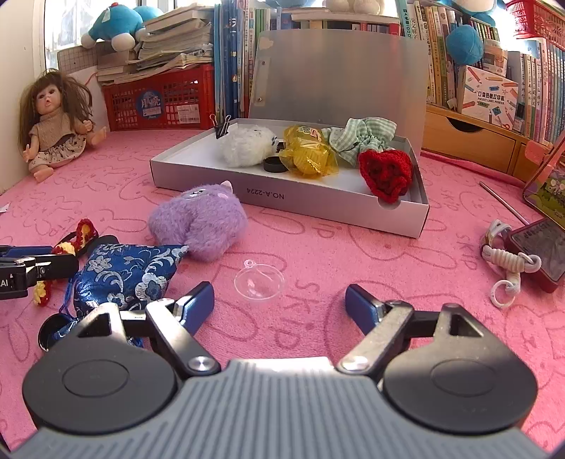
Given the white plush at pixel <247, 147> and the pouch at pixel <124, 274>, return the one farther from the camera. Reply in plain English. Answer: That's the white plush.
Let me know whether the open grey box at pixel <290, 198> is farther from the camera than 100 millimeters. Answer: yes
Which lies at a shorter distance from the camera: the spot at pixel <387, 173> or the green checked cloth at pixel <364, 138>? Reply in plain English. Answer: The nearer one is the spot at pixel <387, 173>.
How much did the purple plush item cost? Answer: Can't tell from the photo
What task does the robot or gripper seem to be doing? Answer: Sorting small items into a box
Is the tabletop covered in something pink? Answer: Yes, the tabletop has a pink covering.
